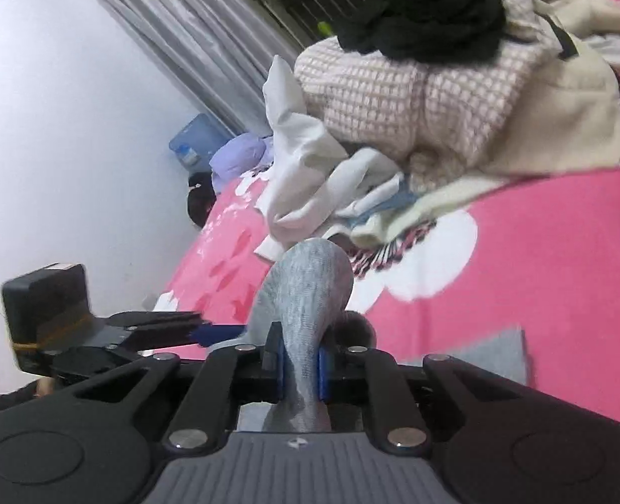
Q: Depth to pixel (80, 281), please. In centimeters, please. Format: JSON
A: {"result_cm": 27}
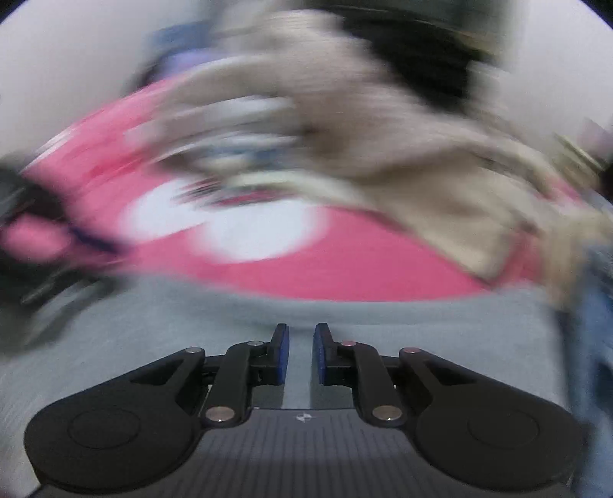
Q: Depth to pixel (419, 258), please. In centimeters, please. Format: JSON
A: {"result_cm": 23}
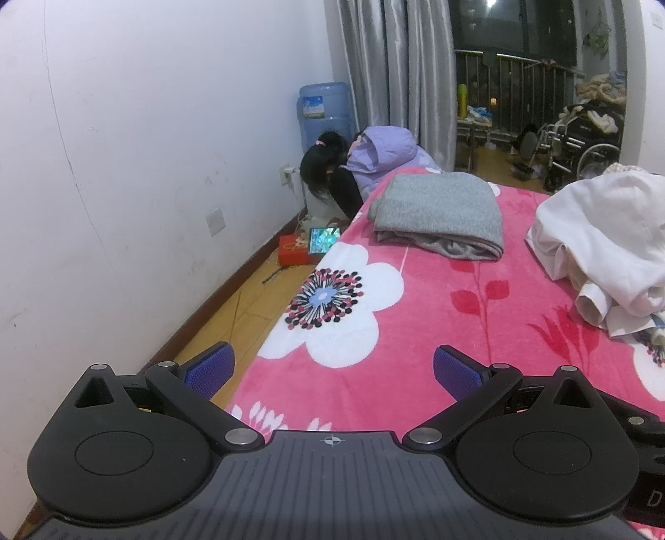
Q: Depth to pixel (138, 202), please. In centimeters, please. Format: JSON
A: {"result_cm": 80}
